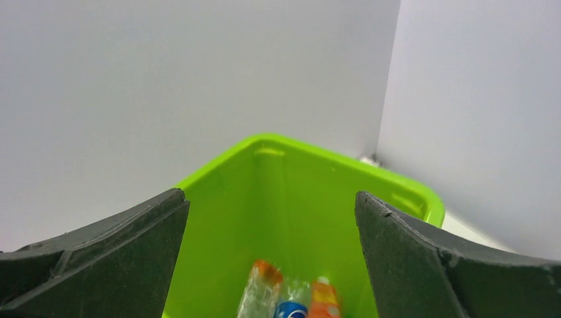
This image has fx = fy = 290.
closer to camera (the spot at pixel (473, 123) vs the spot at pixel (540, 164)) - the spot at pixel (540, 164)
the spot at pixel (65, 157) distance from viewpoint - 53.9 cm
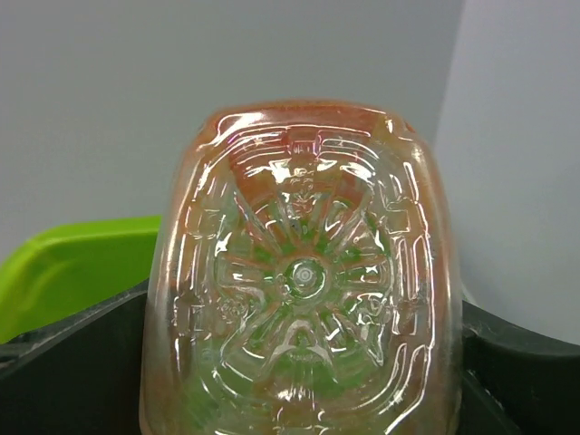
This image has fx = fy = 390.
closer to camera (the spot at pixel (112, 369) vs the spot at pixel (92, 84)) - the spot at pixel (112, 369)
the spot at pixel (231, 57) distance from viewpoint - 47.7 cm
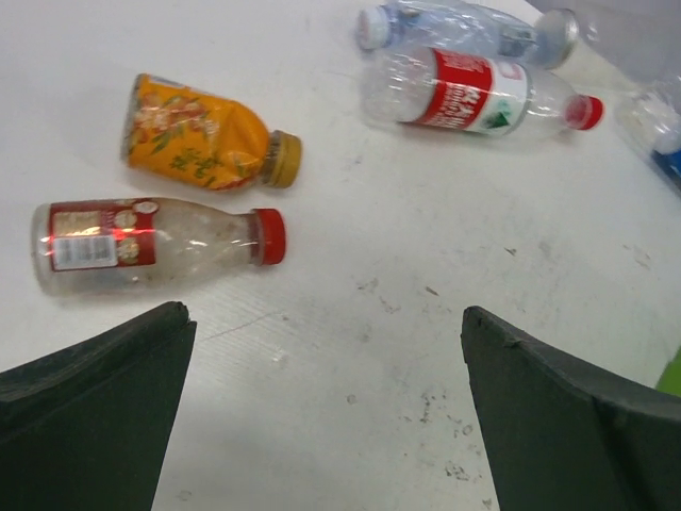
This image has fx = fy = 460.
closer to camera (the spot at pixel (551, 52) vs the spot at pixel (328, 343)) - the spot at pixel (328, 343)
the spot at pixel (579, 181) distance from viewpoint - 46.2 cm
